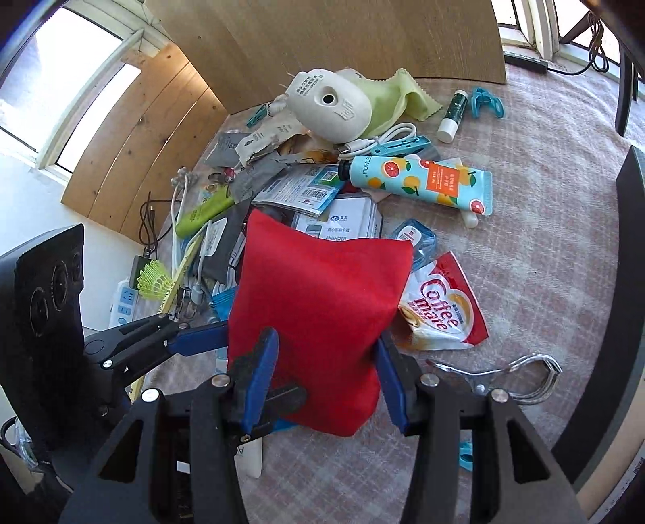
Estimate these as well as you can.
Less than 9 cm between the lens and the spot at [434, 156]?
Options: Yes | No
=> No
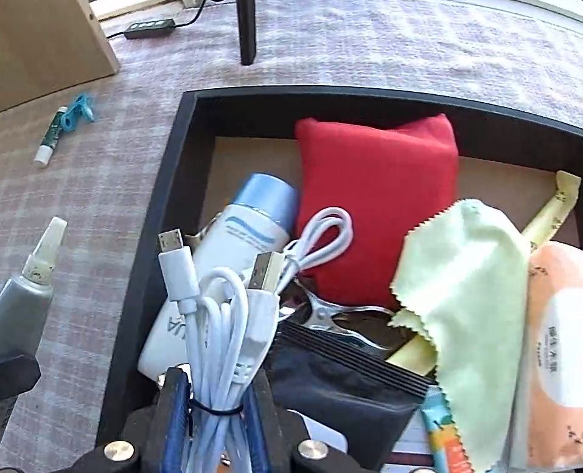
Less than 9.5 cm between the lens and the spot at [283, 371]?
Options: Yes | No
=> No
